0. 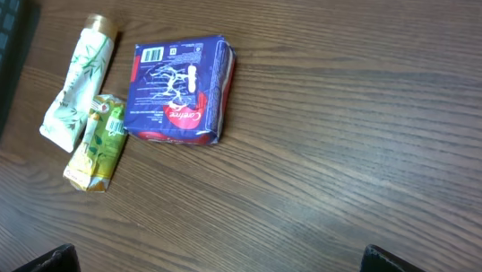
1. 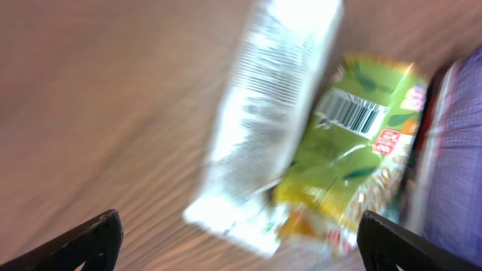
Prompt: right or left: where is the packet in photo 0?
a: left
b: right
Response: a: left

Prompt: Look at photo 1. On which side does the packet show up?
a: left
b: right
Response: b: right

